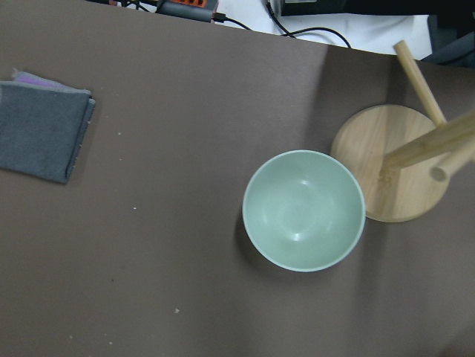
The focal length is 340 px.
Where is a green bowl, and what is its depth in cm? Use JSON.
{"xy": [304, 202], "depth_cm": 42.4}
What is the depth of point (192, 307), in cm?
42.0
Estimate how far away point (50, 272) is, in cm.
42.9
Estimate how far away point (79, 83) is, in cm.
46.7
